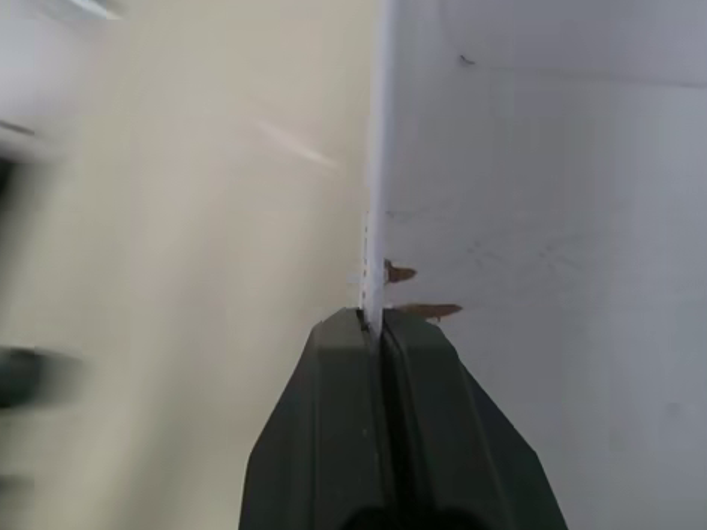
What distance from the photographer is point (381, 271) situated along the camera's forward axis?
0.100 meters

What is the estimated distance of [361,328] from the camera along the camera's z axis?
89 millimetres

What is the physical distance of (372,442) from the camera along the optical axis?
2.58 inches

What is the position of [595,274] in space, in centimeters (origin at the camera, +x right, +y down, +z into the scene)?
(5.2, 0.2, 13.0)

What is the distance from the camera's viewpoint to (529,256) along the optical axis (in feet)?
0.426

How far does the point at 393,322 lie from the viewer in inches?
3.32

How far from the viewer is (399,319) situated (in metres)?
0.085

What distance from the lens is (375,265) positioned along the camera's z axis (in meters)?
0.102

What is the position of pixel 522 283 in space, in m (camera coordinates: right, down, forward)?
(0.035, 0.004, 0.128)

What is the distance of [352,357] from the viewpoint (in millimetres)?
78

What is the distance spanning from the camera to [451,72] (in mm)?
137
